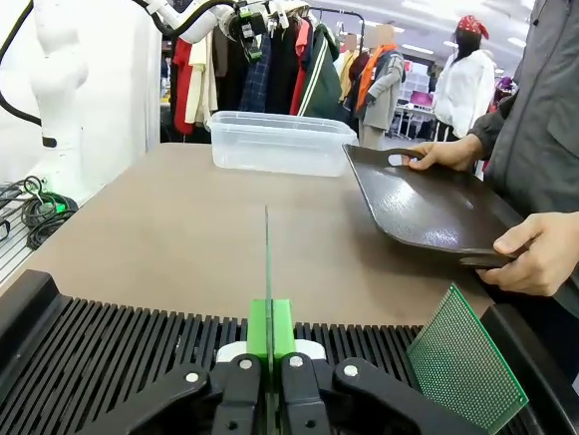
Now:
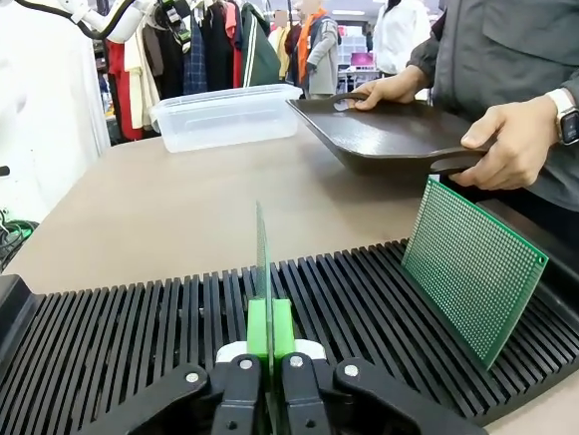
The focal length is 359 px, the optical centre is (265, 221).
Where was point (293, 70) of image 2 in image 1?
[352, 96]
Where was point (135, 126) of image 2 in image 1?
[187, 120]
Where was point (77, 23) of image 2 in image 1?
[151, 14]
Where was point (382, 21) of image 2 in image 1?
[449, 70]
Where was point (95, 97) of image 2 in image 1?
[154, 79]
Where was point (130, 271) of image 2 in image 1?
[156, 290]
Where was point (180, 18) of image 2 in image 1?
[254, 35]
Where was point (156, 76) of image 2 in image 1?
[218, 77]
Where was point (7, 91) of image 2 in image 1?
[70, 66]
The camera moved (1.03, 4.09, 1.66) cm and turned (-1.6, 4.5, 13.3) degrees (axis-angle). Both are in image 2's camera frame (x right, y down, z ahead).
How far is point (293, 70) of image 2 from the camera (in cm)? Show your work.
Same point in image 1: (352, 96)
Lens distortion: too large to triangulate
Depth ≈ 335.4 cm
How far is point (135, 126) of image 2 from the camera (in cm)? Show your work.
Same point in image 1: (187, 120)
Lens distortion: too large to triangulate
Depth ≈ 191.4 cm
